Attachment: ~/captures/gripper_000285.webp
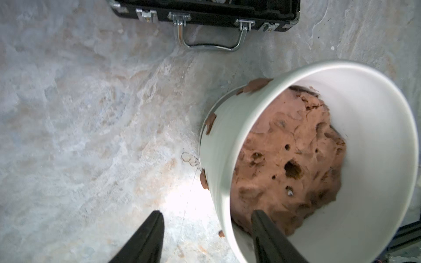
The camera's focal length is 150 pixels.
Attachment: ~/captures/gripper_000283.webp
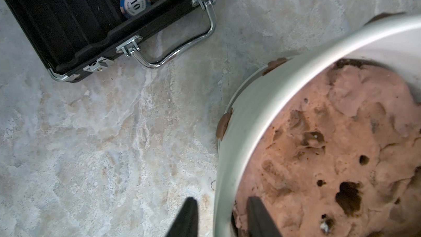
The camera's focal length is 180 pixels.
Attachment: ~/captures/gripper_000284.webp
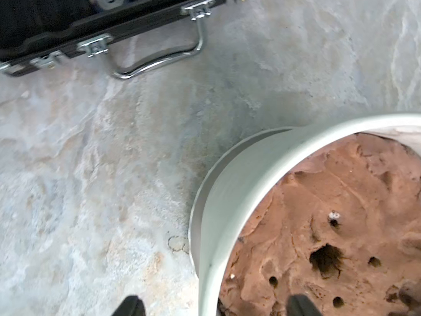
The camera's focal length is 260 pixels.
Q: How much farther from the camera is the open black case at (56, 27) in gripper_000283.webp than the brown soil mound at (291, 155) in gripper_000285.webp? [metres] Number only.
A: 0.034
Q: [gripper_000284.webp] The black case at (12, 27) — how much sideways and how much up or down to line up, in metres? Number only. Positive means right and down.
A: [-0.200, -0.083]
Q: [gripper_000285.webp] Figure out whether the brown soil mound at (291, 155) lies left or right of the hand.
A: right
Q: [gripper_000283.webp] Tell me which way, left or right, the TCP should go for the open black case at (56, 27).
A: left
